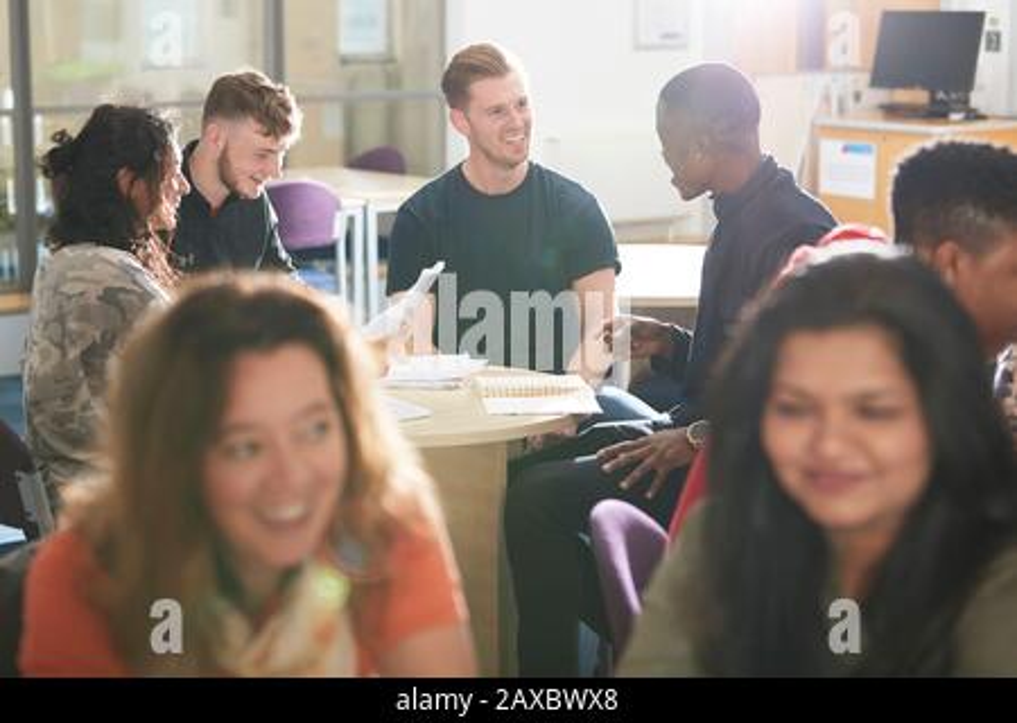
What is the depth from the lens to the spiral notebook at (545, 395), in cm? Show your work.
Edges: (478, 392), (595, 392)
Real size across the view: about 23.2 cm
Size in pixels = 595 - 478 = 117 px
Focal length: about 1760 px
Depth = focal length * real size / size in pixels = 1760 * 23.2 / 117 = 349.0 cm
